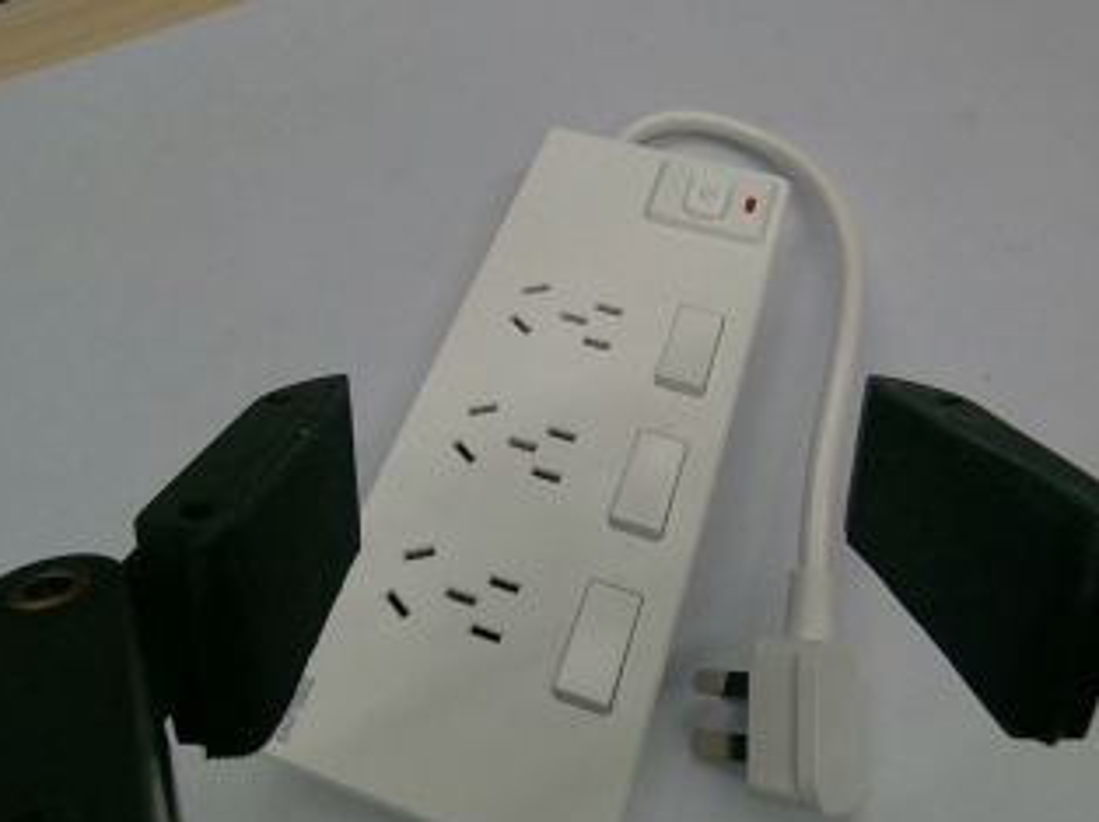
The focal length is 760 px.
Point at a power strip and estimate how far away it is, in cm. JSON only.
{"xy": [477, 701], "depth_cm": 17.7}
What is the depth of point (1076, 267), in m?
0.257
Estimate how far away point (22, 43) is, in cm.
33.7
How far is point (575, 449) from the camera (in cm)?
20.6
